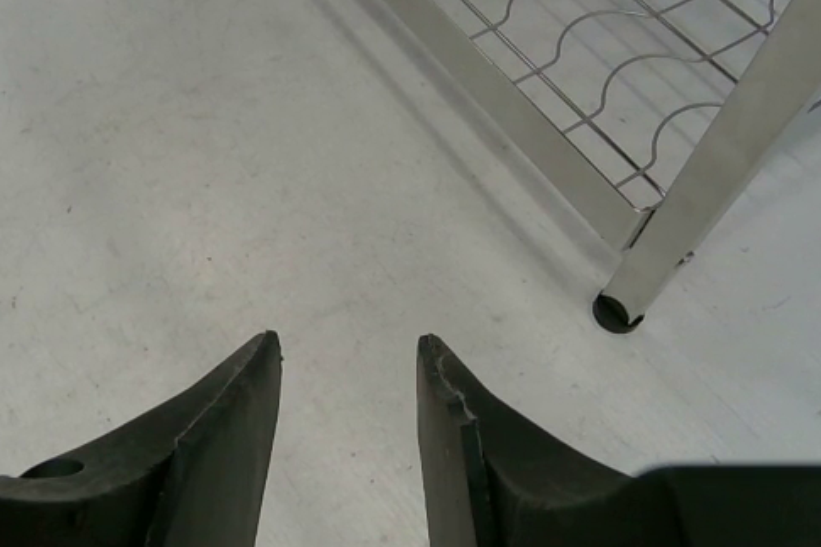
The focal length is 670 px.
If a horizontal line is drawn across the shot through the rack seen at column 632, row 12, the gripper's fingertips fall below it.
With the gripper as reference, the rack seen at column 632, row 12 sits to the right.
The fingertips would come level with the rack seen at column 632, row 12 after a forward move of 0.316 m.
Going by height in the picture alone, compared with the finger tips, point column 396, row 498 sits lower.
